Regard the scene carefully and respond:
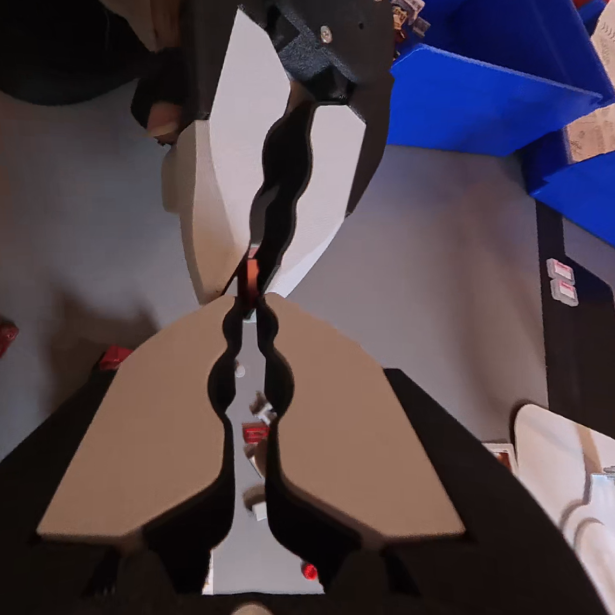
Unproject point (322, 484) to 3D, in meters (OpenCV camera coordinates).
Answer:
(0.001, 0.029, 0.070)

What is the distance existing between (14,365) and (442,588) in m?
0.20

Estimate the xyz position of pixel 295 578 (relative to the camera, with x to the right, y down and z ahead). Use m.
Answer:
(-0.009, 0.148, 0.230)

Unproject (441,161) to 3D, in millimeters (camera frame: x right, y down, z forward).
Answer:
(122, -140, 451)

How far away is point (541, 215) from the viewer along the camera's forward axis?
1.734 ft

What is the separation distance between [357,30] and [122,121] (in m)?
0.16

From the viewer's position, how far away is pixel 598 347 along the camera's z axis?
0.50 metres

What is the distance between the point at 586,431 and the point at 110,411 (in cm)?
46.1

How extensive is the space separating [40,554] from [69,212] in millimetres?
213

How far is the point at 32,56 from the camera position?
0.22 metres

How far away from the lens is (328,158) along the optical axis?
6.48 inches

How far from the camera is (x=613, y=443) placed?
17.61 inches

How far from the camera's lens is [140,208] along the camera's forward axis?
25.0 cm

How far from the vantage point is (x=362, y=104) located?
0.589 feet

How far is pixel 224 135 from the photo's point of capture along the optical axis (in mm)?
133

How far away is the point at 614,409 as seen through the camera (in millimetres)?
479
